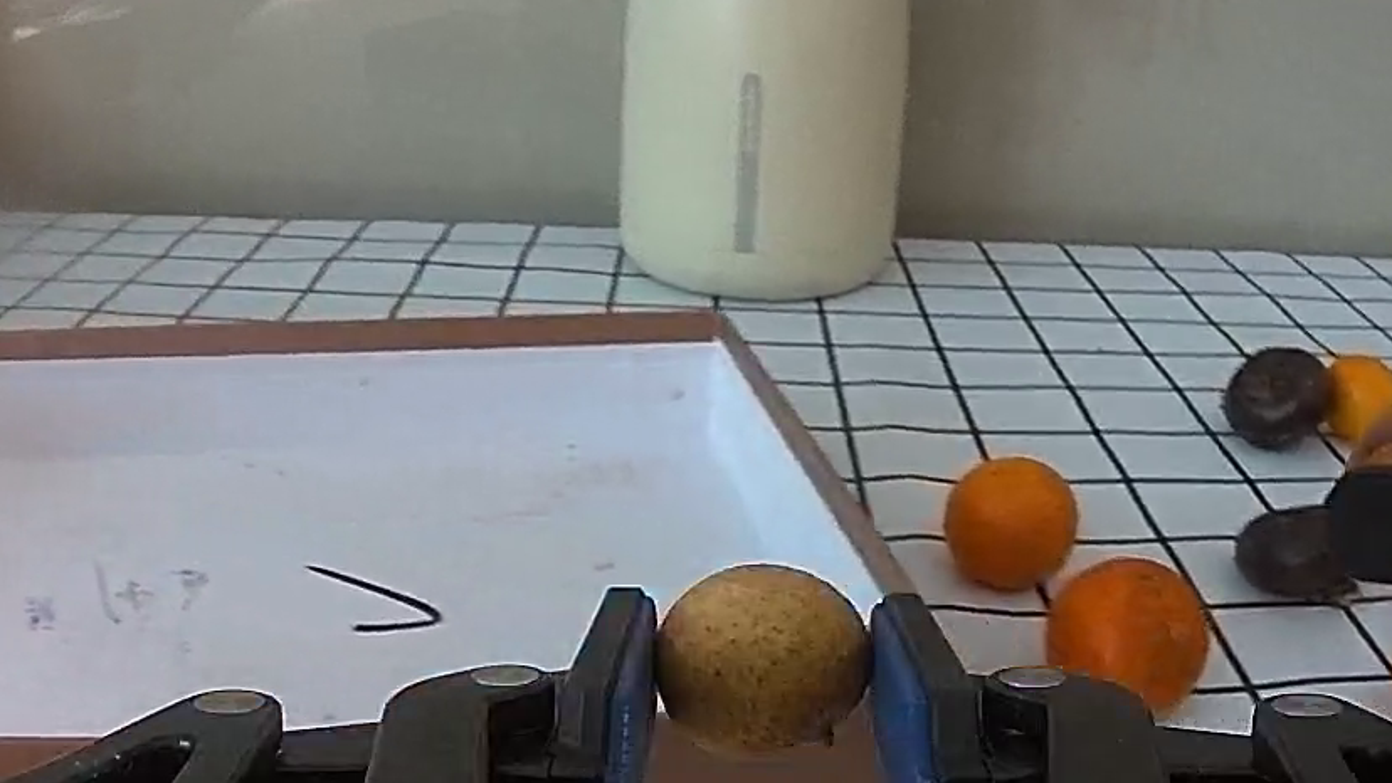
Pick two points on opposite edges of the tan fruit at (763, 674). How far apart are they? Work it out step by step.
Actual span ~ 2.3 cm
Opposite edges: (763, 563), (763, 753)
Span in the image = 753 - 563 = 190 px
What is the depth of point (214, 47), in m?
0.67
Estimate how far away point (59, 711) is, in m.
0.27
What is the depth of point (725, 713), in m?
0.14
